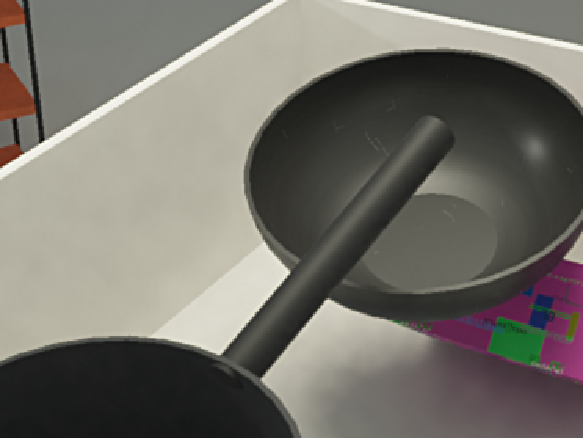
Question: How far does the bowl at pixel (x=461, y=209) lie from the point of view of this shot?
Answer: 873 mm.

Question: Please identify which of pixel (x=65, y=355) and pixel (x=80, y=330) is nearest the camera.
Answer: Pixel (x=65, y=355).

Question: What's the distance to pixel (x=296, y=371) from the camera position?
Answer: 932 mm.

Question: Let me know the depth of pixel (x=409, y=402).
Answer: 902 mm.

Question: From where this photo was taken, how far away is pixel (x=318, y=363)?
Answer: 939 mm.

